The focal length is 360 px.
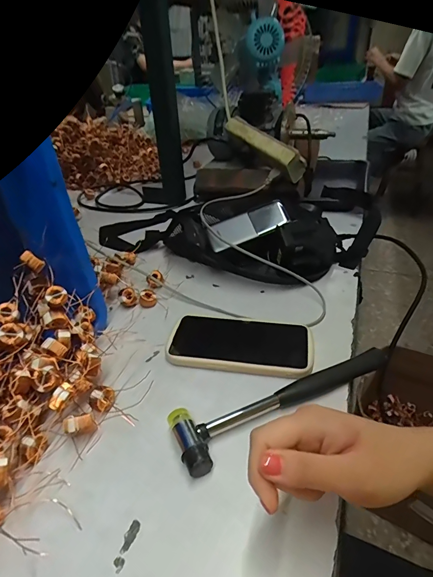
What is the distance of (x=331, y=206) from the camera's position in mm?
702

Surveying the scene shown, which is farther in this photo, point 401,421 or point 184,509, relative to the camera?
point 401,421

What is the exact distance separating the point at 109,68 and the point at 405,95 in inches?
64.61

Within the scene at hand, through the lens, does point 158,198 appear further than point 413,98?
No

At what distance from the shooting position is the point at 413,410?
1010 millimetres

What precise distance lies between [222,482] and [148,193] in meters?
0.638

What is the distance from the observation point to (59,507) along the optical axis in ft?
0.949

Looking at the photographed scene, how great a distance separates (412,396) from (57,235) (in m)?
1.012

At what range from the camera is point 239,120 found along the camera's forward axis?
716 millimetres

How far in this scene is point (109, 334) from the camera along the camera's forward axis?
44.7 centimetres

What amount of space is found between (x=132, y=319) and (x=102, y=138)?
2.513 ft

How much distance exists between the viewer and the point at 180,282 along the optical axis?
0.532 metres

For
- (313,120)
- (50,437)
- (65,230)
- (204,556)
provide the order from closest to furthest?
(204,556) → (50,437) → (65,230) → (313,120)

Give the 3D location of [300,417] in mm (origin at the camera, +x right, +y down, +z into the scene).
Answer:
(55, 84, 233)

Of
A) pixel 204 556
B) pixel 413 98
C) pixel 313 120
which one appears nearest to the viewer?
pixel 204 556

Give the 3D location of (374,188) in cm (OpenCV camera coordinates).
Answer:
(110.2, -69.6, 247.1)

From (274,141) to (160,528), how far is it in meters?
0.595

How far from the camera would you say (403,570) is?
44.8 cm

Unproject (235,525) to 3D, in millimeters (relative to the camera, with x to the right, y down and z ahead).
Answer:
(15, 181, 272)

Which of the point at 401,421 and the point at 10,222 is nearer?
the point at 10,222

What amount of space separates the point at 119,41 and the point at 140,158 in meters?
0.598

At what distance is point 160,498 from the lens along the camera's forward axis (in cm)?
29.5

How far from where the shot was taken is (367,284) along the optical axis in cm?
165.3
